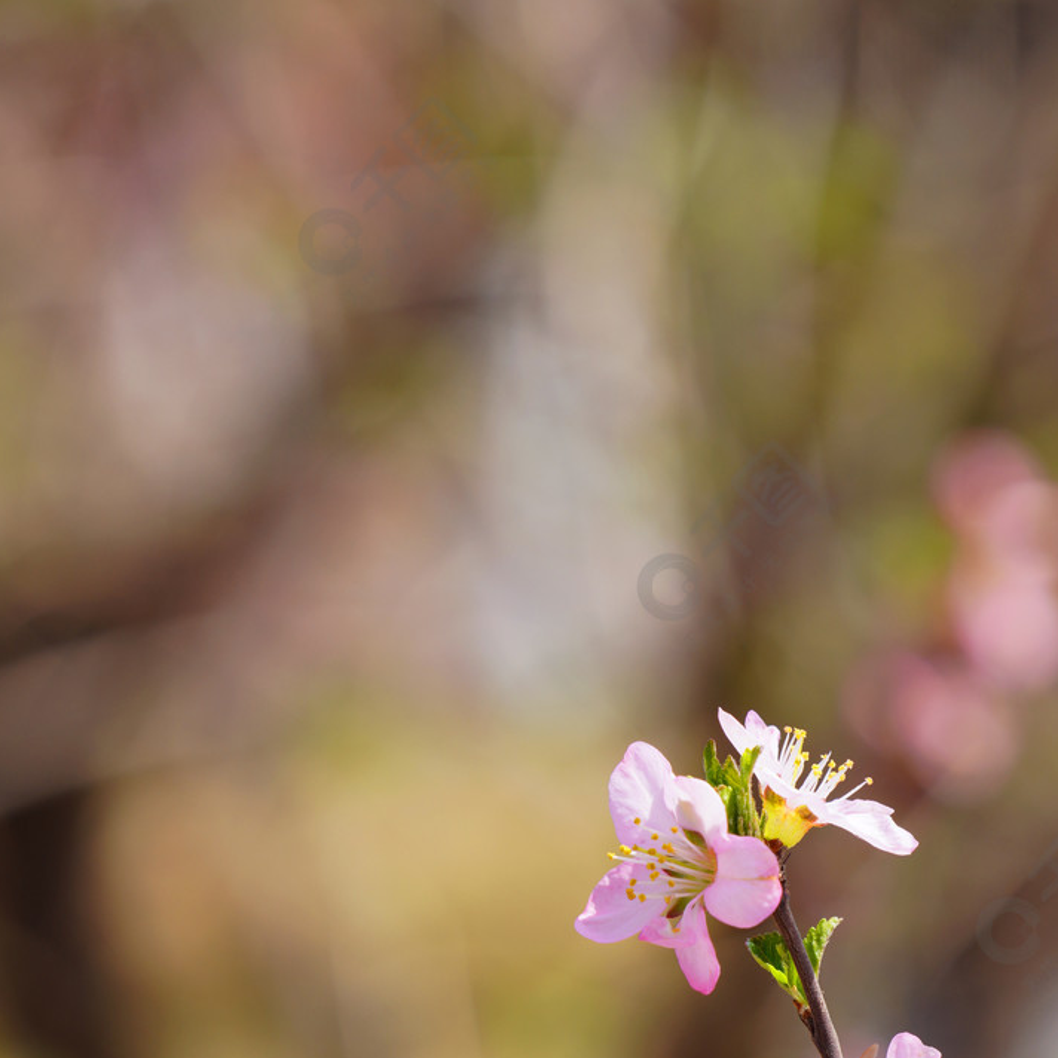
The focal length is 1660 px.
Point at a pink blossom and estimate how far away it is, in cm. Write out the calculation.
Pixel: (676, 867)
Opposite edges: (633, 742), (714, 985)
Span in pixels = sqrt((714 - 633)**2 + (985 - 742)**2) = 256 px
Real span ~ 2.3 cm
Distance from the camera = focal length * real span / span in pixels = 1660 * 2.3 / 256 = 14.9 cm
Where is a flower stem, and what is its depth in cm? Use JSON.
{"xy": [809, 985], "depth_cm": 13.8}
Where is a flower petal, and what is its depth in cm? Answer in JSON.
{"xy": [641, 791], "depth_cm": 15.1}
